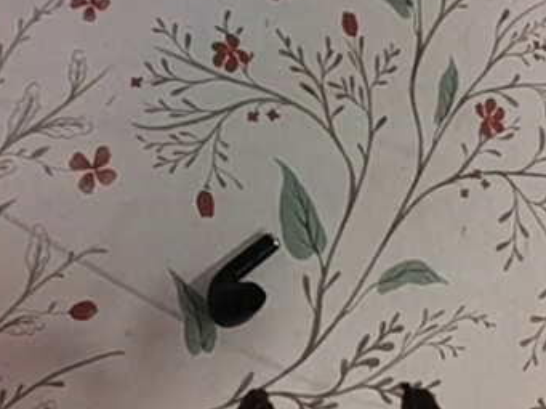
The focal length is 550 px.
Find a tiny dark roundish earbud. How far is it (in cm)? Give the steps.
Location: (234, 300)
Endpoints: (227, 262), (265, 300)
Size in pixels = √((265 - 227)² + (300 - 262)²) = 54 px
Actual size ≈ 1.6 cm
Distance from the camera = focal length · actual size / size in pixels = 550 · 1.6 / 54 = 16.3 cm
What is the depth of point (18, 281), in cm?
13.6
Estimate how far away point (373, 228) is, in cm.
18.1
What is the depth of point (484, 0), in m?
0.23
